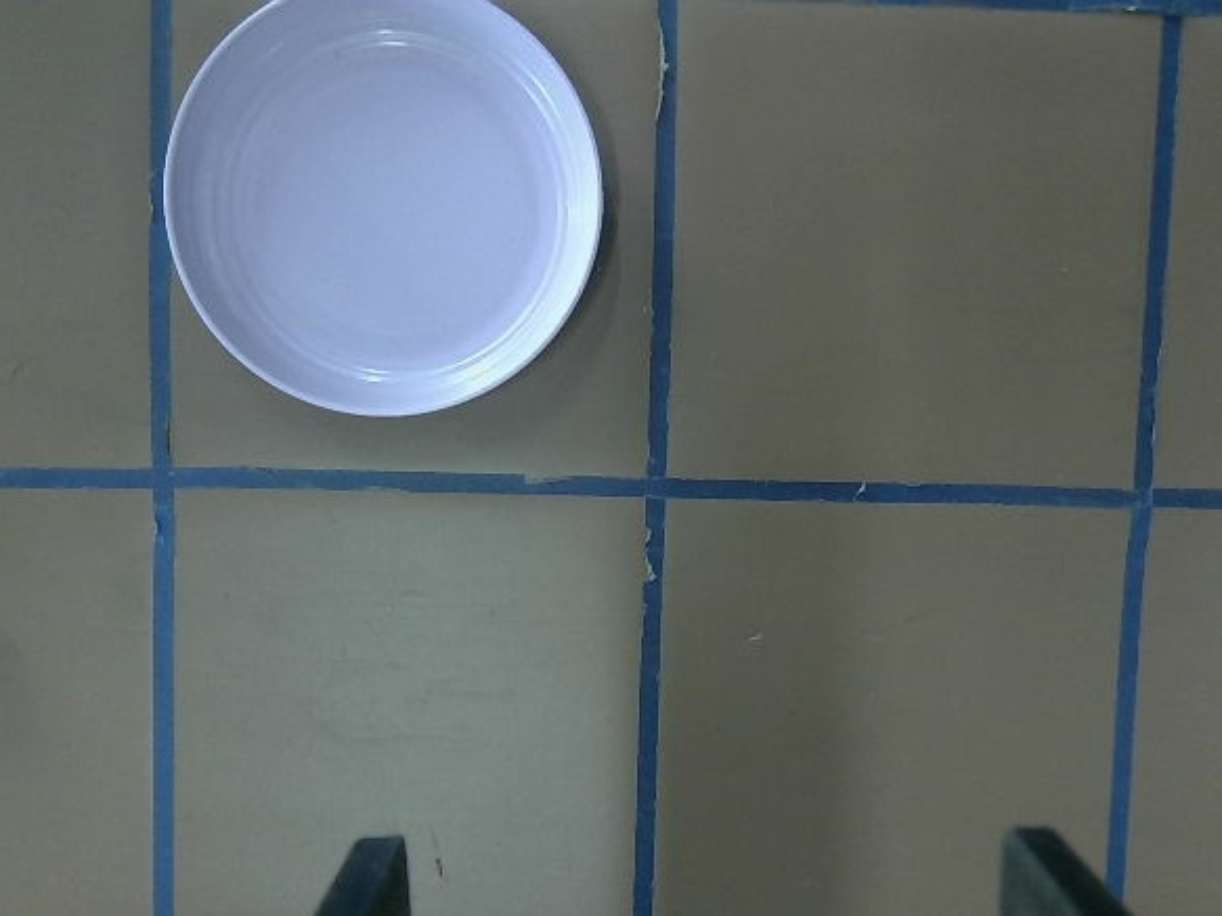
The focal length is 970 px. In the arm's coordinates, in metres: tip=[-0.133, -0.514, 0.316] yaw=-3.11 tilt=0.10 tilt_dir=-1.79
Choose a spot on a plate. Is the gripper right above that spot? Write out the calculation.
Plate: pixel (382, 200)
Spot straight below the gripper: (639, 609)
Offset right in the picture ≈ -0.120 m
Offset up in the picture ≈ 0.202 m
Picture right, in the arm's axes = (cos(yaw), sin(yaw)) = (cos(-3.11), sin(-3.11)) = (-1.000, -0.032)
Picture up, in the arm's axes = (-sin(yaw), cos(yaw)) = (0.032, -1.000)
Move = offset right × picture right + offset up × picture up = -0.120 × (-1.000, -0.032) + 0.202 × (0.032, -1.000) = (0.126, -0.198) m
Goal = tip + move = (-0.133, -0.514) + (0.126, -0.198) = (-0.007, -0.712) m
Distance to move = √(0.126² + (-0.198)²) = 0.235 m
Lined up (within 0.02 m)? 0.235 ≥ 0.02, so no
